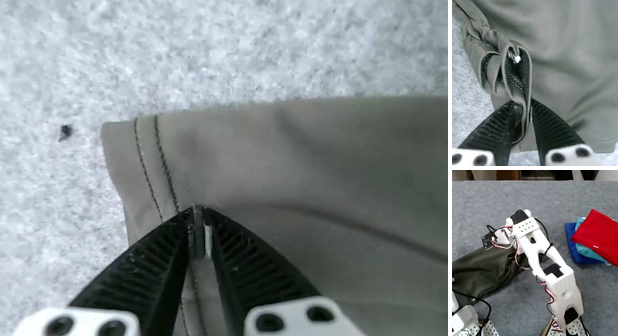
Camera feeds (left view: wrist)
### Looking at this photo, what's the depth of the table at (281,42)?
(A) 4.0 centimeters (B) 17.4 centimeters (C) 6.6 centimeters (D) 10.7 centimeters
D

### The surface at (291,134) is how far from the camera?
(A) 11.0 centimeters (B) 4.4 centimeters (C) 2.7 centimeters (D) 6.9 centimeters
A

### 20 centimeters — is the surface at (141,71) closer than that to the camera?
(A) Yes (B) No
A

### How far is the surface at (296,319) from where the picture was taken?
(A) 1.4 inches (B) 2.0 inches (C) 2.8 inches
C

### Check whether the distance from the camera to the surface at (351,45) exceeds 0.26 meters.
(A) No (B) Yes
A

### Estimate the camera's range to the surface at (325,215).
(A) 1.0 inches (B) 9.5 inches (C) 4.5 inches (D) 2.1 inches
C

